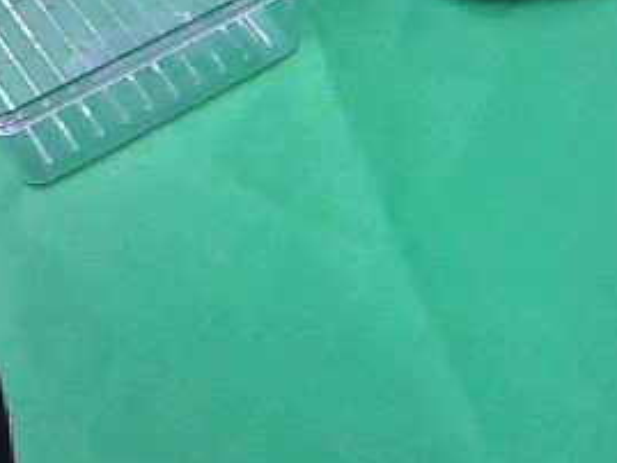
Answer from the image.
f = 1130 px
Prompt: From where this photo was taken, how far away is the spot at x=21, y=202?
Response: approx. 16.7 inches

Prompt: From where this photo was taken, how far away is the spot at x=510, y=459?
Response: approx. 14.4 inches

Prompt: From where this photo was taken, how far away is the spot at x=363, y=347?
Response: approx. 15.3 inches

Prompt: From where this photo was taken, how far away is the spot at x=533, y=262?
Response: approx. 15.8 inches

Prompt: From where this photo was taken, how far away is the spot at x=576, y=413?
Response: approx. 14.6 inches

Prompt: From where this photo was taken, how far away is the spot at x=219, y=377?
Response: approx. 15.1 inches

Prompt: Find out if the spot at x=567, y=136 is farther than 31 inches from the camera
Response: nope

